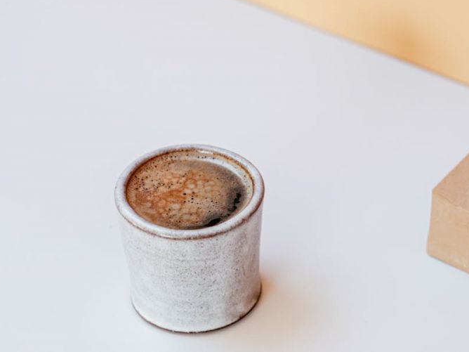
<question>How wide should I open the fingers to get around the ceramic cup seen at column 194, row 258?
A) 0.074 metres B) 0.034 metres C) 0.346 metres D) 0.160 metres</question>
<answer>A)</answer>
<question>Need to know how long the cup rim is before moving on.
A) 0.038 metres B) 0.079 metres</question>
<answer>B)</answer>
